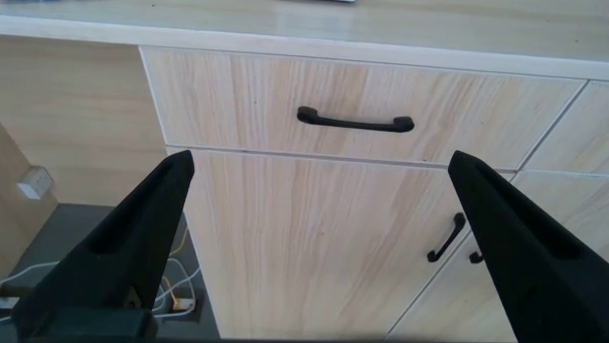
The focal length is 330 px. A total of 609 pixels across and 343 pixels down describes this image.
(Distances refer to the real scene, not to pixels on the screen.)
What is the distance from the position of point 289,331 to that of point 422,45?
77.6 cm

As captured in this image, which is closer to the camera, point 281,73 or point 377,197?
point 281,73

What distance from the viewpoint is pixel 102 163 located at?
3.630ft

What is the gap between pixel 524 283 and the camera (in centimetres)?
8.8

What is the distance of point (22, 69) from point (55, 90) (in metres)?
0.08

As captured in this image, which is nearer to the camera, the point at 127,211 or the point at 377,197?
the point at 127,211

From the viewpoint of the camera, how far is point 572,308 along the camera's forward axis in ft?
0.24

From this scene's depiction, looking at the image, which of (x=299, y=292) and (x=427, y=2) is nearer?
(x=427, y=2)

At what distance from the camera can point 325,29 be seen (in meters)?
0.32

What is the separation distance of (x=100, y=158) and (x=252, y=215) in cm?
82.8

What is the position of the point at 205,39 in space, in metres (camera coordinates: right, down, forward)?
(-0.092, -0.122, 0.309)

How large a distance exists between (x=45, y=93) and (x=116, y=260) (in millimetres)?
1095

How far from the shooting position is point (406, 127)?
0.37m

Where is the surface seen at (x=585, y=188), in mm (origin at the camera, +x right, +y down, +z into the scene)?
(414, 25, 496)

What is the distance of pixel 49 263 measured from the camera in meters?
1.09

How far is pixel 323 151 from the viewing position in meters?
0.42

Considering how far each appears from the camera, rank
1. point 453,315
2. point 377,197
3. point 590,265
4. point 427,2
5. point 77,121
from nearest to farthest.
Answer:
point 590,265 < point 427,2 < point 377,197 < point 453,315 < point 77,121

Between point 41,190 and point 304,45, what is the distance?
1254mm

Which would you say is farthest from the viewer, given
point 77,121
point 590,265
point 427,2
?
point 77,121

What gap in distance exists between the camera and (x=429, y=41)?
327 millimetres

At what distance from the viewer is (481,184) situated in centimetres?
11.0

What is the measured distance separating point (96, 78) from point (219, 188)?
0.64m

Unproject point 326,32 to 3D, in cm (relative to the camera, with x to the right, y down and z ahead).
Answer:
(2.1, -13.2, 32.0)
